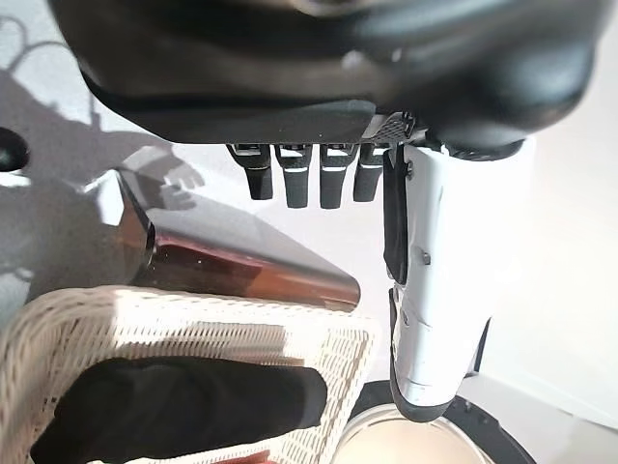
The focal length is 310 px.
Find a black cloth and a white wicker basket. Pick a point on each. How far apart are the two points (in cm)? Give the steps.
Black cloth: at (155, 408), depth: about 21.1 cm
White wicker basket: at (68, 335), depth: about 22.2 cm
Gap in the image plane: about 8.2 cm
Depth gap = 22.2 - 21.1 = 1.1 cm
Total distance = sqrt(gap in the image plane^2 + depth gap^2) = sqrt(8.2^2 + 1.1^2) = 8.3 cm
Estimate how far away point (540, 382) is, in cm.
136.0
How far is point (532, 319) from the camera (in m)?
1.37
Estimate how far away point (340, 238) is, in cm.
86.3
